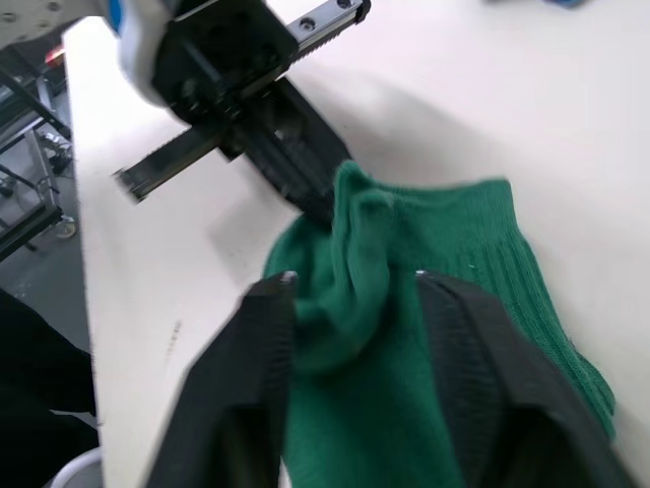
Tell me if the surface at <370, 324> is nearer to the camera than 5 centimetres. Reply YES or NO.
NO

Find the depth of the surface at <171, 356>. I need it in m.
0.176

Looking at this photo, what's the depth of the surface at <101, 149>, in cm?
29.5

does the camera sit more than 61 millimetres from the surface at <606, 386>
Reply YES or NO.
YES

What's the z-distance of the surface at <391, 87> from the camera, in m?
0.216

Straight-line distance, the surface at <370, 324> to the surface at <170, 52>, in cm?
11.4

